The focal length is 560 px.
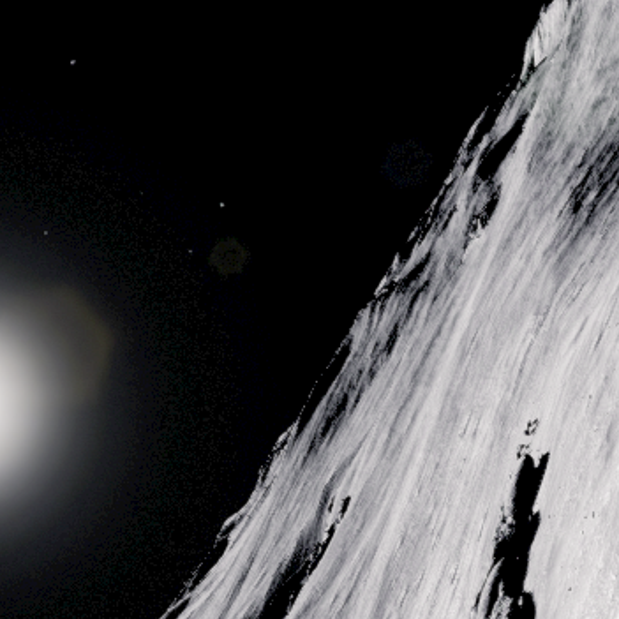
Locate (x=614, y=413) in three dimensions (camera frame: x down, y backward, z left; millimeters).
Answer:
(1566, -9563, -4951)

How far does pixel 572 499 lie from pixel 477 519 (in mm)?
15854

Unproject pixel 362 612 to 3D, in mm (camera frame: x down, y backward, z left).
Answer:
(21131, -44966, -3885)

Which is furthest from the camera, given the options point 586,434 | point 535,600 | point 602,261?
point 602,261

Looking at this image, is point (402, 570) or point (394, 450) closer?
point (402, 570)

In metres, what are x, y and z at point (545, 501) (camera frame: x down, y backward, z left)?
(3.68, -12.13, -4.75)

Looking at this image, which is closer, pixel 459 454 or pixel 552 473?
pixel 552 473

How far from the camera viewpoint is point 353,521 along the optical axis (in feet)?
262

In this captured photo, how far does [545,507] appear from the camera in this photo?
11908 mm

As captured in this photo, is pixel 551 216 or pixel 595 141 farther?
pixel 595 141

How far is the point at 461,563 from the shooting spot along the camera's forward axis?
24.8 metres

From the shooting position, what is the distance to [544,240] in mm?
39606

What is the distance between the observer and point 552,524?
10.4 meters

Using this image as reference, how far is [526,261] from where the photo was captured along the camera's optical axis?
4198 centimetres

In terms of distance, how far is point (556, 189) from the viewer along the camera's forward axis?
53.3 metres

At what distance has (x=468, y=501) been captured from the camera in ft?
90.0

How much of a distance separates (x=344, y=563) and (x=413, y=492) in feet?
90.7

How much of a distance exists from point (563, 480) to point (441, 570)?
1875cm

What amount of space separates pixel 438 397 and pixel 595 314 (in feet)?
140

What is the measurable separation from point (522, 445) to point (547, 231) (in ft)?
86.5

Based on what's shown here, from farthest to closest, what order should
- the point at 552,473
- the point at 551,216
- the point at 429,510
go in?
the point at 551,216
the point at 429,510
the point at 552,473

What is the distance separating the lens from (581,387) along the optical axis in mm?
13328

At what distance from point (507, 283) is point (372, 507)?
3773 cm
